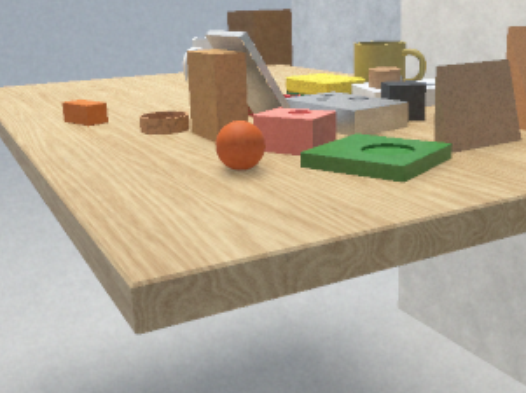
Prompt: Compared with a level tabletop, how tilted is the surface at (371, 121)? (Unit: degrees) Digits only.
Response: 90

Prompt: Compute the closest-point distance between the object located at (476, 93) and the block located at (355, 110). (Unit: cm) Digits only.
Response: 9.6

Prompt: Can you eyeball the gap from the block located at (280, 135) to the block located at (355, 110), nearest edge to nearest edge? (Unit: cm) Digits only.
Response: 5.1

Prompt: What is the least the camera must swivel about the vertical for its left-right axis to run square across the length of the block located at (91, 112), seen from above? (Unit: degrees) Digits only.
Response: 46

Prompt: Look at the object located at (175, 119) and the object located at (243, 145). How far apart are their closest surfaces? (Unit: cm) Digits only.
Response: 17.4

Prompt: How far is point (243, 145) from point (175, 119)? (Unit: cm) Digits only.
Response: 21.7

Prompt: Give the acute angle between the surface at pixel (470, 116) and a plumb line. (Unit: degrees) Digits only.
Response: 15

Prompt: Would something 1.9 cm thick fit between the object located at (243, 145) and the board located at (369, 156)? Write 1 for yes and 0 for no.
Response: 1

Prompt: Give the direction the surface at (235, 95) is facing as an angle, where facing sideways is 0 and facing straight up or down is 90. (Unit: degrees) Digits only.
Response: 0

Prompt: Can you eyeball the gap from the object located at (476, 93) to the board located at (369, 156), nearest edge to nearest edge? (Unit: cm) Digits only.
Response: 1.8

